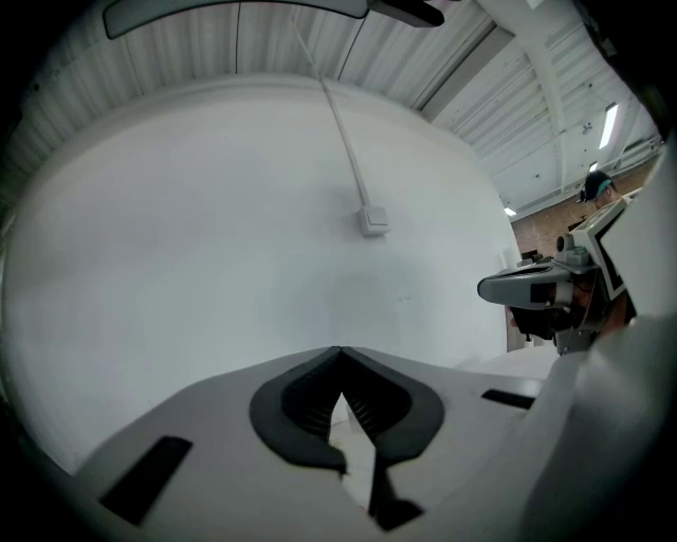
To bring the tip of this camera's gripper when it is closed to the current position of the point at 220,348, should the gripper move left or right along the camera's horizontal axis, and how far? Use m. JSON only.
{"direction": "left", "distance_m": 0.289}

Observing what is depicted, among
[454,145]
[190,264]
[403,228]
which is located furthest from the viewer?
[454,145]

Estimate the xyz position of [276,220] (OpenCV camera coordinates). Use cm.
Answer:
(-17.0, -13.7, 41.3)

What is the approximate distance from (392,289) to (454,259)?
0.404 meters

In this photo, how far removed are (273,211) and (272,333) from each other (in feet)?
1.072

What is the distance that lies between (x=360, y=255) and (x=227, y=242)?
369mm

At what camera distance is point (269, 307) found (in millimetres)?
367

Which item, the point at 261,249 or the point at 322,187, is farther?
the point at 322,187

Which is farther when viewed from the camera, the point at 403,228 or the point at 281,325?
the point at 403,228

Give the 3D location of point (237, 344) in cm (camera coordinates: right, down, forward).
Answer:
(-24.1, 17.8, 32.4)

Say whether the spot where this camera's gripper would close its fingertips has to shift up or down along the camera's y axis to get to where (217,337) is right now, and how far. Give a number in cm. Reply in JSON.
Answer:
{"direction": "down", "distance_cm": 10.7}

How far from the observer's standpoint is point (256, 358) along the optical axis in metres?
0.332

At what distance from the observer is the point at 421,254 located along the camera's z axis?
1.864ft

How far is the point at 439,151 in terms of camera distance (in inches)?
34.07

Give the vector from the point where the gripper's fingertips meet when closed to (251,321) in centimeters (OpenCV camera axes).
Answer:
(-21.7, 7.0, 23.7)

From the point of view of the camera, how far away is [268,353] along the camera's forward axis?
34.4 cm

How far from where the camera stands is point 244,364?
31.9 cm

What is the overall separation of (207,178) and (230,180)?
76 mm

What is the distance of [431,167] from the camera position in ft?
2.466

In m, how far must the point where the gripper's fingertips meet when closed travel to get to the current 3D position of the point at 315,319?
0.305

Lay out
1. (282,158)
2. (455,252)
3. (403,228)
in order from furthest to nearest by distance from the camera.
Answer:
(455,252), (403,228), (282,158)

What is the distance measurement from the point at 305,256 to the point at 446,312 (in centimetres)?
58.6

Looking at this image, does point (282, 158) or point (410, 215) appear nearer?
point (282, 158)

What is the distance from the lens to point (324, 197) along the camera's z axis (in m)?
0.476

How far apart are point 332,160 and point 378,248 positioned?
36.5 cm

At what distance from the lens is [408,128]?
2.617ft

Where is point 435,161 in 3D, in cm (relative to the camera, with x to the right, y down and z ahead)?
(60.7, -68.3, 79.4)
